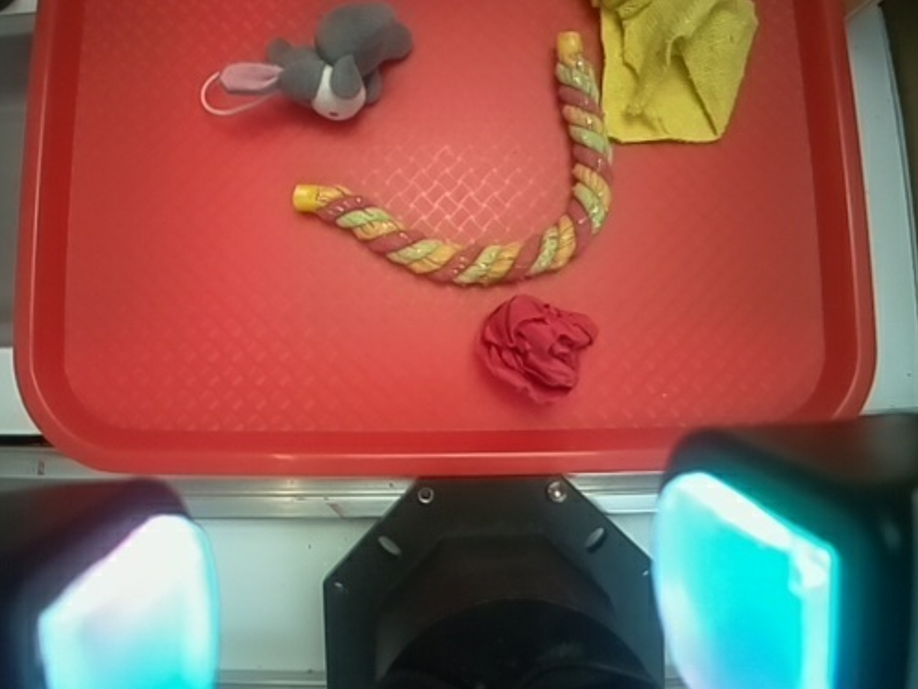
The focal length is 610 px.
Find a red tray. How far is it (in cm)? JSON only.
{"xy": [159, 353], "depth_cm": 28.7}
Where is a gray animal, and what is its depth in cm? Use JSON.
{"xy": [326, 63], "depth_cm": 27.5}
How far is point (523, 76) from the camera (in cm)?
30.3
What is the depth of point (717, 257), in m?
0.30
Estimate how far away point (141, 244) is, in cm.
29.1
